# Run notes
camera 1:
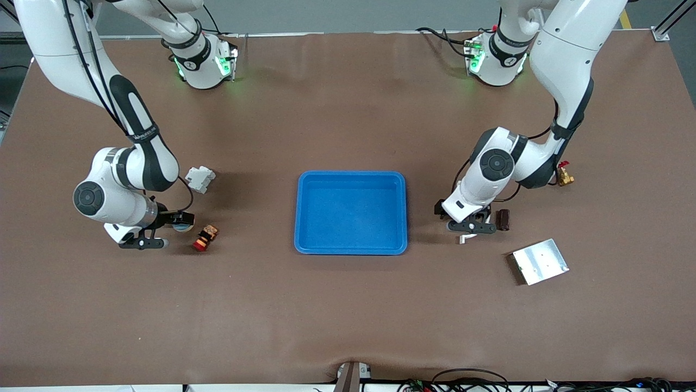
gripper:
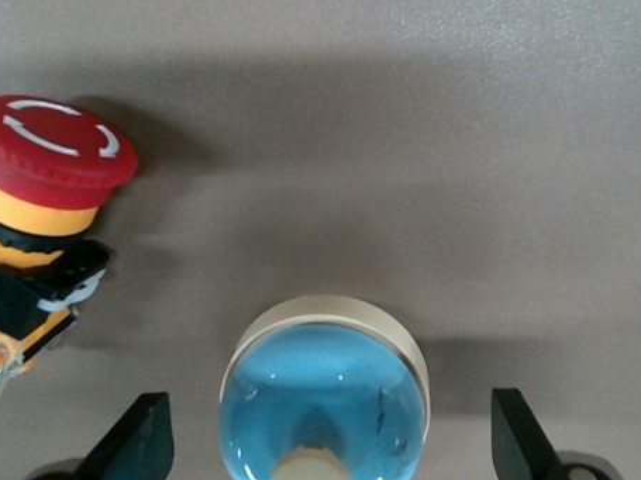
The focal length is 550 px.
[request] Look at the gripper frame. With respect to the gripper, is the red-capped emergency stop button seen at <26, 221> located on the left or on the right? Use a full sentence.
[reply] Aligning the TCP with the red-capped emergency stop button seen at <26, 221> requires a shift to the left.
